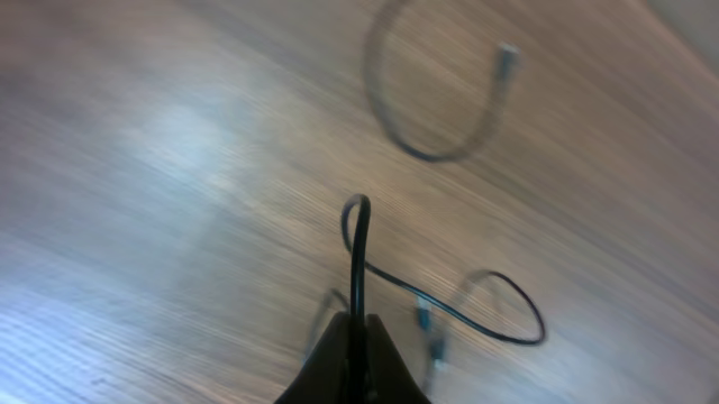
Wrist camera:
1. Determine whether the point at (653, 17) or the point at (278, 111) is closer to the camera. Reply in plain English.
Comparing how far the point at (653, 17) and the point at (278, 111) are from the camera, the nearer is the point at (278, 111).
2. Determine whether the point at (695, 386) or the point at (317, 277) is closer to the camera. Reply in plain English.
Comparing how far the point at (695, 386) and the point at (317, 277) are from the camera, the nearer is the point at (317, 277).
3. Quick one: depth of the point at (462, 73)? Reply in plain English.
The point at (462, 73) has a depth from the camera of 0.316 metres.
